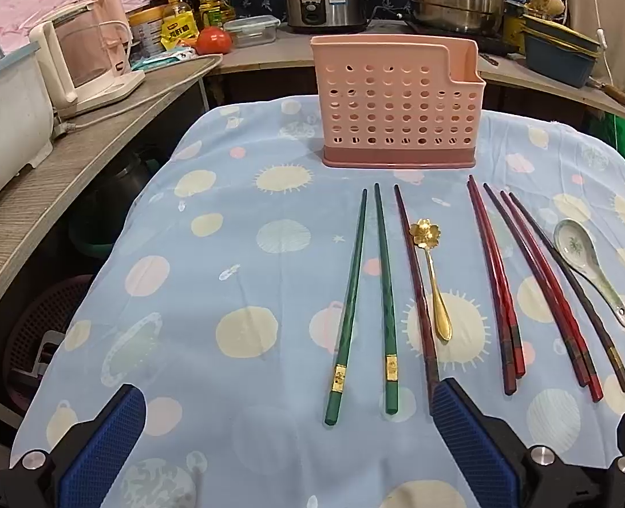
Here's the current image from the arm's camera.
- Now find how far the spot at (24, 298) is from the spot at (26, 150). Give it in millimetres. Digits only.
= 335
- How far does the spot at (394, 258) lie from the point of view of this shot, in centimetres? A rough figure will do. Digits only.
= 29
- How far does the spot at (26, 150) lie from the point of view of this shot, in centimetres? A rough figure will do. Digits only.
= 35
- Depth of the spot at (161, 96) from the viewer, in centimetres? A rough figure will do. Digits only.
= 49
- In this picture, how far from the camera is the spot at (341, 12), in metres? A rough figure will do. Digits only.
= 0.82
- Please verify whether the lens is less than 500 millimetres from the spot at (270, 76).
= nope
